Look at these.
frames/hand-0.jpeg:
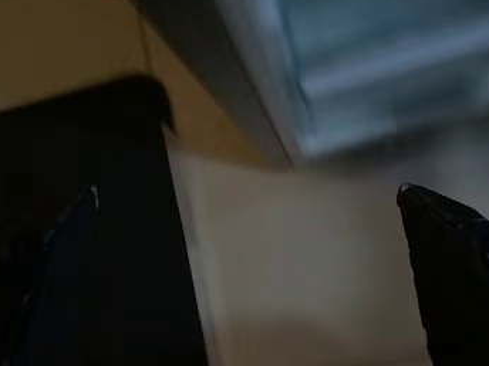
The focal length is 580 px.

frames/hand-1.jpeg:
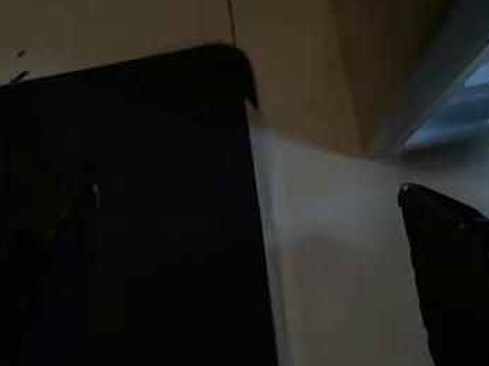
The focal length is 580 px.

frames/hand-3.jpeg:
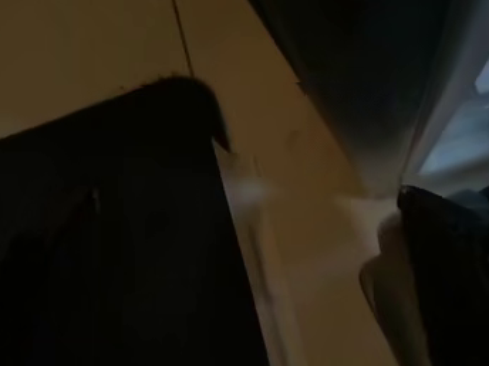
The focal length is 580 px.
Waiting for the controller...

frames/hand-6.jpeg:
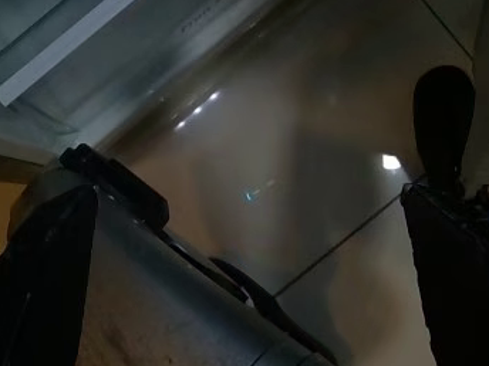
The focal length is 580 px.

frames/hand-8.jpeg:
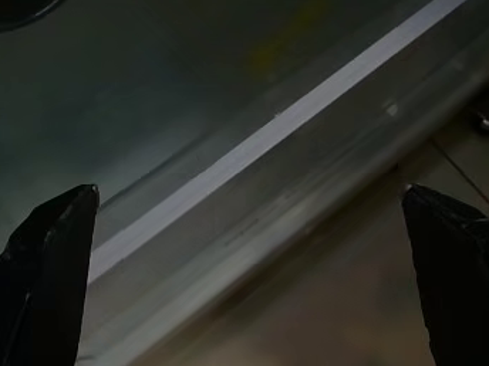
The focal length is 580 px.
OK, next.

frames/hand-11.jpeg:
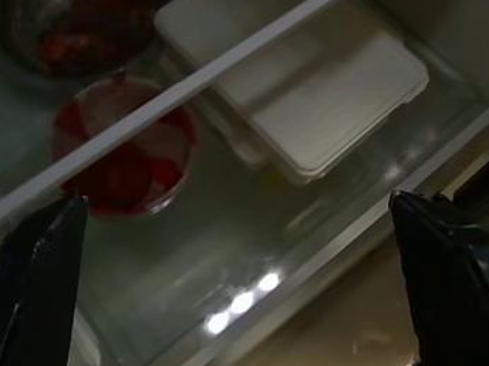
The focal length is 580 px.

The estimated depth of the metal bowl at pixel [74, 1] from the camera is twenty inches.
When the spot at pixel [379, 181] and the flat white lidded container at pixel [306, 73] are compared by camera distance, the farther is the spot at pixel [379, 181].
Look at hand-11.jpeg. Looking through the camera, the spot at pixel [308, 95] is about seventeen inches away.
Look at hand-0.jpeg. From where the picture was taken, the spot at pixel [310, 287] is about twenty-six inches away.
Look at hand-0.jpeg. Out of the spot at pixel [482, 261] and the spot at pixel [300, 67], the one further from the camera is the spot at pixel [300, 67].
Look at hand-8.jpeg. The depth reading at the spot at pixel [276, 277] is twenty-two inches.
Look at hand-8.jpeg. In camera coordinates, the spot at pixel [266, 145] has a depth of eleven inches.
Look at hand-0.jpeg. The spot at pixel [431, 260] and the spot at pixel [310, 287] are twenty-two inches apart.
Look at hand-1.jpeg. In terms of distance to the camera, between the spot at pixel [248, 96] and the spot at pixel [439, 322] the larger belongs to the spot at pixel [248, 96].
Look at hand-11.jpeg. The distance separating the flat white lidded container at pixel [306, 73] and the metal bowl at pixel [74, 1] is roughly nine inches.
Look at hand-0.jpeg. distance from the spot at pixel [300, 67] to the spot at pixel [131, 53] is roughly seventeen inches
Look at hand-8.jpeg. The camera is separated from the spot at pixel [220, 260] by eighteen inches.
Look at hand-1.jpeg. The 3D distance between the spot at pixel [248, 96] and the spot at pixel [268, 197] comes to five inches.
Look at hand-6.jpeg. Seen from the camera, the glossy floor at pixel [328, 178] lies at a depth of twenty-five inches.
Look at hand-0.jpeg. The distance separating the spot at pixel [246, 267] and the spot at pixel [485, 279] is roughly twenty-three inches.
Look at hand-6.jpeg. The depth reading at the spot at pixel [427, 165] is twenty-five inches.
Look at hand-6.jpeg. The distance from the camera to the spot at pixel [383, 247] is twenty-five inches.
